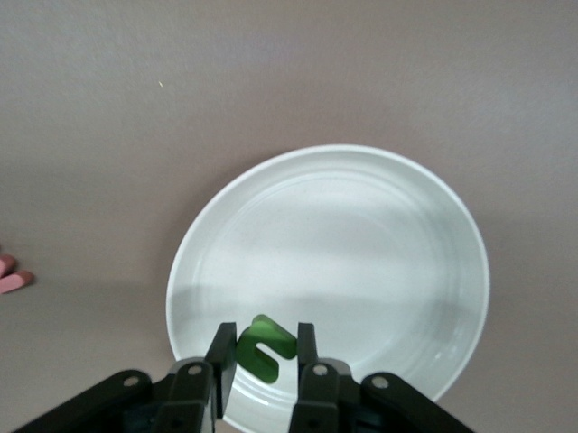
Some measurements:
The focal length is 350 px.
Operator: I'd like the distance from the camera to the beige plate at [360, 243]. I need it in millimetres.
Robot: 223
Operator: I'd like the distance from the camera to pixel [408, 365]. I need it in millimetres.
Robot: 242
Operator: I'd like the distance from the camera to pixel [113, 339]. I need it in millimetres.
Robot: 229
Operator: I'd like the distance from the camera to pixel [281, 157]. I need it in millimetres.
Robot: 193
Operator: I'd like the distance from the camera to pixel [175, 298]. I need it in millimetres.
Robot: 200
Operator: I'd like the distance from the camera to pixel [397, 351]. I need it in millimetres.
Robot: 242
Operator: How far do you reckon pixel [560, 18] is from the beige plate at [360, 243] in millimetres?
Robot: 183
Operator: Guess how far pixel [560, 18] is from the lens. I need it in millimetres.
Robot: 213
